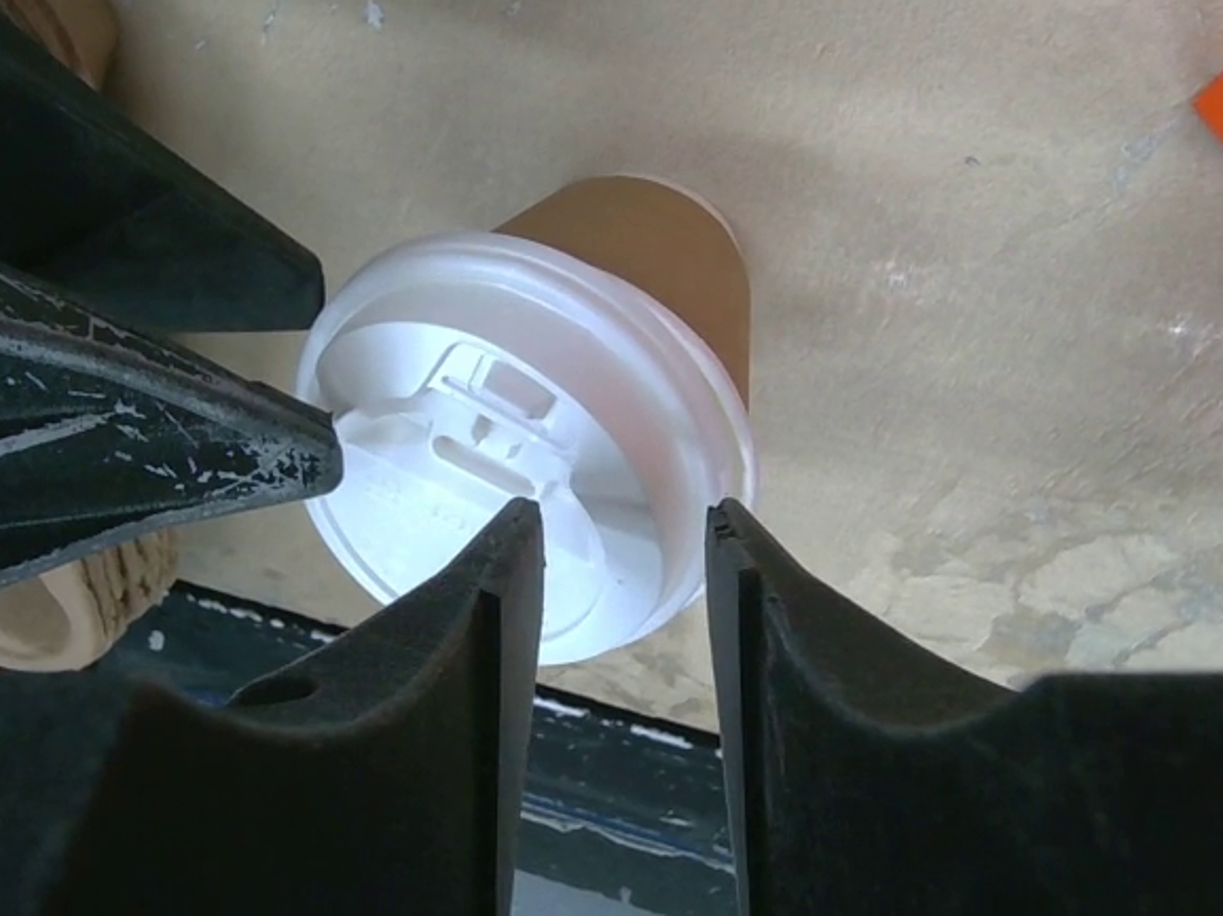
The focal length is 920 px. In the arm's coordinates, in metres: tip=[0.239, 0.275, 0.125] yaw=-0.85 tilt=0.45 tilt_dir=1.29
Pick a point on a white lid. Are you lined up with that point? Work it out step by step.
White lid: at (523, 430)
Spot straight below the gripper: (628, 505)
Gap right in the picture ≈ -0.018 m
Gap up in the picture ≈ 0.012 m
Picture right, in the arm's axes = (cos(yaw), sin(yaw)) = (cos(-0.85), sin(-0.85)) = (0.660, -0.751)
Picture up, in the arm's axes = (-sin(yaw), cos(yaw)) = (0.751, 0.660)
Move = gap right × picture right + gap up × picture up = -0.018 × (0.660, -0.751) + 0.012 × (0.751, 0.660) = (-0.003, 0.021) m
Goal = tip + move = (0.239, 0.275) + (-0.003, 0.021) = (0.236, 0.296) m
Length of the move = √((-0.003)² + 0.021²) = 0.021 m
Lined up (within 0.02 m)? 0.021 ≥ 0.02, so no
